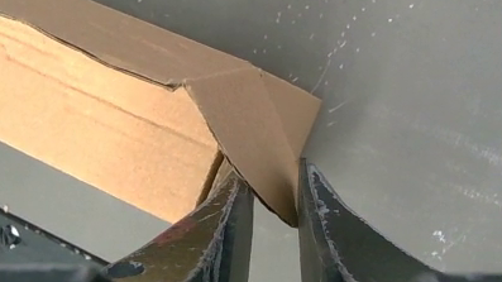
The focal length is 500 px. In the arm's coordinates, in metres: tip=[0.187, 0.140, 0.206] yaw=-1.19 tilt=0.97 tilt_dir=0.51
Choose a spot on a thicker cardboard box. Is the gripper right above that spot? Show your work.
Thicker cardboard box: at (127, 105)
Spot straight below the gripper: (333, 159)
Error right in the picture: about -0.057 m
Error up in the picture: about 0.022 m
Picture right, in the arm's axes = (cos(yaw), sin(yaw)) = (cos(-1.19), sin(-1.19)) = (0.372, -0.928)
Picture up, in the arm's axes = (-sin(yaw), cos(yaw)) = (0.928, 0.372)
Move = error right * picture right + error up * picture up = -0.057 * (0.372, -0.928) + 0.022 * (0.928, 0.372) = (-0.001, 0.061) m
New position = tip + move = (0.187, 0.140) + (-0.001, 0.061) = (0.186, 0.201) m
Length of the move = sqrt((-0.001)^2 + 0.061^2) = 0.061 m
Lined up (within 0.02 m)? 0.061 >= 0.02, so no
